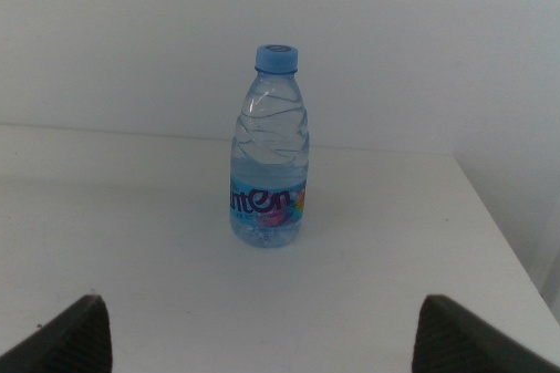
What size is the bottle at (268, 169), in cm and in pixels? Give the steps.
Actual span ≈ 16.5 cm
Endpoints: (264, 246), (277, 46)
Apparent span = √((277 − 264)² + (246 − 46)²) = 200 px
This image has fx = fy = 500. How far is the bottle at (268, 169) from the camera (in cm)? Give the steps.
Depth = focal length × actual span ÷ apparent span = 500 × 16.5 ÷ 200 = 41.2 cm
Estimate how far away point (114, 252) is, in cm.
42.4
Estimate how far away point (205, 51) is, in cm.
58.8
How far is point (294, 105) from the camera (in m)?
0.391
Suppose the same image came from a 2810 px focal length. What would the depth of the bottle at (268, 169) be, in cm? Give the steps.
Depth = focal length × actual span ÷ apparent span = 2810 × 16.5 ÷ 200 = 231.8 cm
